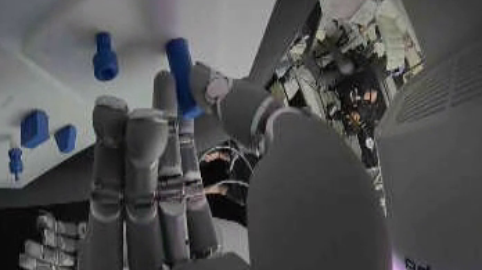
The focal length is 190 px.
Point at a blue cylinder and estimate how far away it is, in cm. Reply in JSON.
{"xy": [105, 65], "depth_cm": 7.9}
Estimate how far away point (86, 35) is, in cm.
7.7
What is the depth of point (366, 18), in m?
2.025
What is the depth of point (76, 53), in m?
0.083
